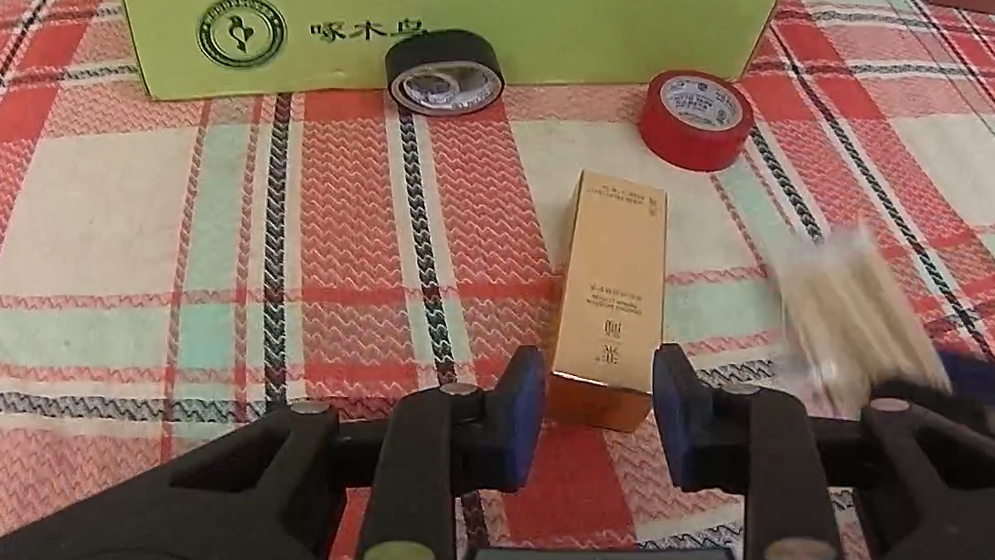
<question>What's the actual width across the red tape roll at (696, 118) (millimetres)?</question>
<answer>about 44 millimetres</answer>
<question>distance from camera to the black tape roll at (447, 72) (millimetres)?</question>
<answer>about 255 millimetres</answer>
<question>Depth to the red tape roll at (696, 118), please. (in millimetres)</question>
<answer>about 275 millimetres</answer>
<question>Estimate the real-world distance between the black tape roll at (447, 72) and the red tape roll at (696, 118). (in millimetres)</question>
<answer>about 101 millimetres</answer>
